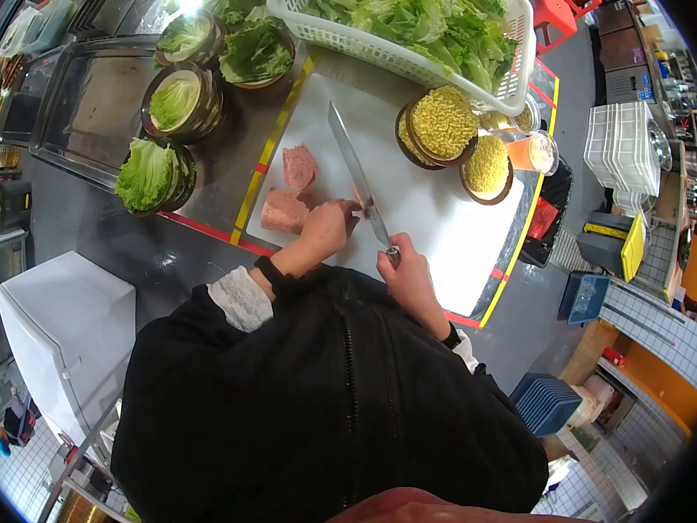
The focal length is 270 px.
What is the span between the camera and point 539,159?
42.2cm

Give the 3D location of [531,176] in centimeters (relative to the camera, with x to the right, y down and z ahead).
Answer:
(47.1, -20.6, 53.9)

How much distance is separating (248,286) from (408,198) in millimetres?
348

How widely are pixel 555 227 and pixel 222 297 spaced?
1093mm

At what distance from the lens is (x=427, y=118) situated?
37.0 centimetres

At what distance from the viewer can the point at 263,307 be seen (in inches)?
13.63

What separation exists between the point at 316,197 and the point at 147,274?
1281 mm

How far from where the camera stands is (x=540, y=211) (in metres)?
0.889

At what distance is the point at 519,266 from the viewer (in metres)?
1.603

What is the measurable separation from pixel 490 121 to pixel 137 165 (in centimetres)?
72.0

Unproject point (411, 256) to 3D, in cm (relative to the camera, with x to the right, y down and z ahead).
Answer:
(8.8, -0.6, 37.2)

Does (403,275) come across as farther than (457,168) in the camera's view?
No

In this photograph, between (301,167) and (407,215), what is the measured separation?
9.23 inches

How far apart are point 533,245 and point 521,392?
161.5 cm

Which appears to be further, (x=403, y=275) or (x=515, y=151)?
(x=515, y=151)

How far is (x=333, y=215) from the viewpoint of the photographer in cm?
39.8

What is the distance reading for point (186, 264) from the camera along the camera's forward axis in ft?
4.255

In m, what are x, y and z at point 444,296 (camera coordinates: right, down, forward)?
(0.219, 0.081, 0.576)

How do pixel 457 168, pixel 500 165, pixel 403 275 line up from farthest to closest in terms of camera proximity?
pixel 457 168, pixel 500 165, pixel 403 275

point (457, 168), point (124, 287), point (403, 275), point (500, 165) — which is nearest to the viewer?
point (403, 275)

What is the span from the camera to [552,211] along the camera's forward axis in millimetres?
825

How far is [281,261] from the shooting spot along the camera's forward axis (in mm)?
374

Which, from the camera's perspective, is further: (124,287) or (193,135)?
(124,287)
